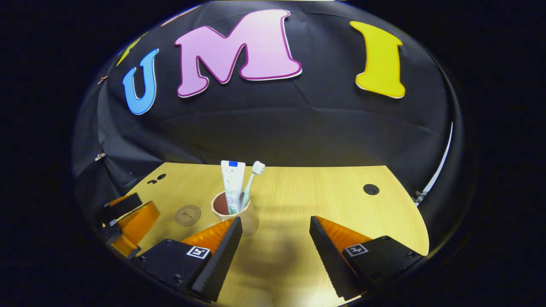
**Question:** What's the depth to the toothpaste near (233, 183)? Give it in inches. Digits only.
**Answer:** 9.5

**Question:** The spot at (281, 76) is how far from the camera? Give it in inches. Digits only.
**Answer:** 11.0

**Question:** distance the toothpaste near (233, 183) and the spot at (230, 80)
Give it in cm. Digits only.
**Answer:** 28.8

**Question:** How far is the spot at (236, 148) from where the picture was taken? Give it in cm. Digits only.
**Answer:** 46.4

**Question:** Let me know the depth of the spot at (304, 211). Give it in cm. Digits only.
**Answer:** 30.0

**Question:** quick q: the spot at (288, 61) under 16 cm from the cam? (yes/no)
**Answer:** No

